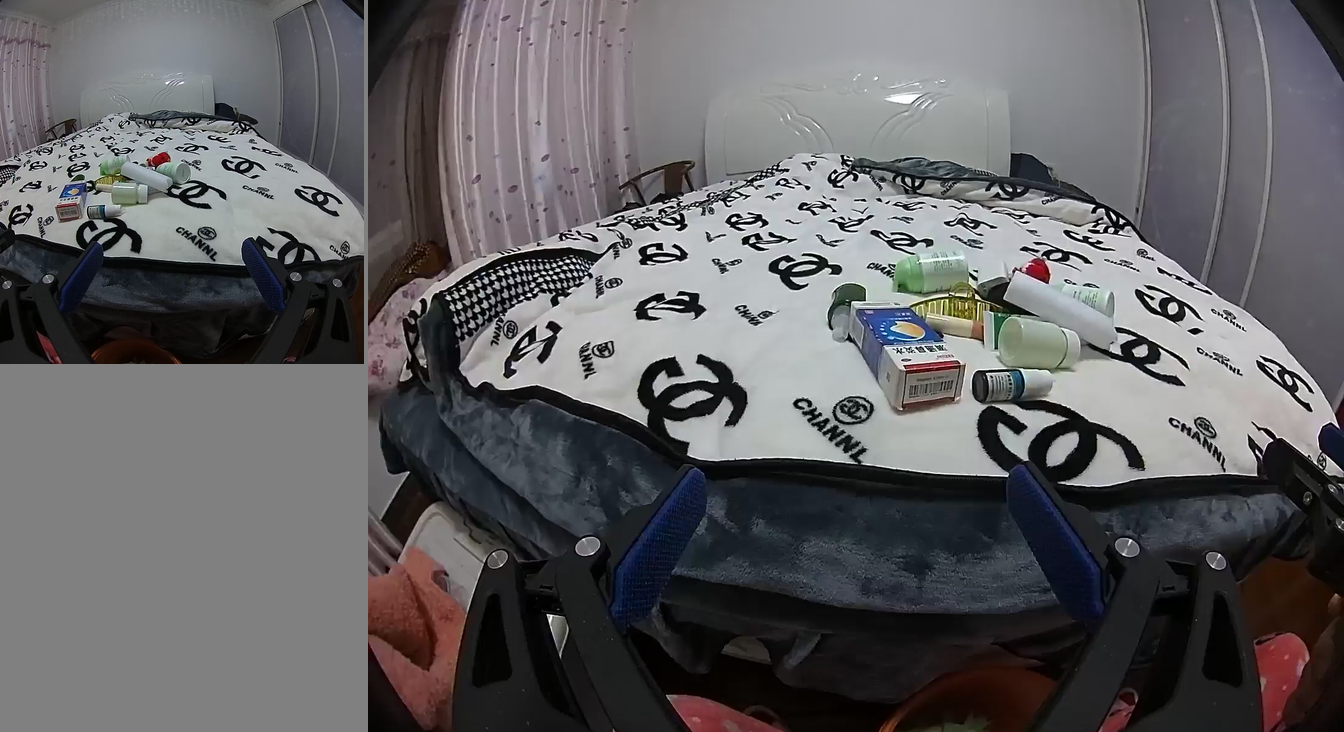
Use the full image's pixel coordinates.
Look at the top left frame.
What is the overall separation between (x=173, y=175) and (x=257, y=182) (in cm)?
18.6

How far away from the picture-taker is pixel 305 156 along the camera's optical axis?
174.9 centimetres

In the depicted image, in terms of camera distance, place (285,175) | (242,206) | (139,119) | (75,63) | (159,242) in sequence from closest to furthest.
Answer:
(159,242) → (242,206) → (285,175) → (139,119) → (75,63)

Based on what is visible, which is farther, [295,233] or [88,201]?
[88,201]

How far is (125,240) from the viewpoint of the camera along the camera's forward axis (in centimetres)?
22.3

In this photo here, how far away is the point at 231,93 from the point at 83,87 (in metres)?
2.03

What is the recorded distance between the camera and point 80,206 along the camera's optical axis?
0.27 meters

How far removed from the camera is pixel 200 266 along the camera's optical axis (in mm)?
185

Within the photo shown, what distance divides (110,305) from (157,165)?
1.099 feet

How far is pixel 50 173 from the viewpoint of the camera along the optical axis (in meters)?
0.51

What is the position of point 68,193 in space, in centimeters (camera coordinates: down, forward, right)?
(1.9, 29.3, -22.7)

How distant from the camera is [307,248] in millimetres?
196

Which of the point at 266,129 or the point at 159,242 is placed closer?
the point at 159,242

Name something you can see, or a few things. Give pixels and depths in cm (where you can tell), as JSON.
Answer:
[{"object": "orange bin", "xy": [137, 353]}, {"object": "small dropper bottle", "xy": [103, 211], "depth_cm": 27.0}, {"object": "white tube", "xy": [147, 175], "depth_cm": 32.7}]

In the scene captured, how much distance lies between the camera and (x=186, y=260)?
0.636 ft

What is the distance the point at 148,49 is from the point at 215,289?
8.168 ft

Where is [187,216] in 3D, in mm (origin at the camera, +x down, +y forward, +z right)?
(54, 261, 9)

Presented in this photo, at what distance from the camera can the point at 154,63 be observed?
1.83 m
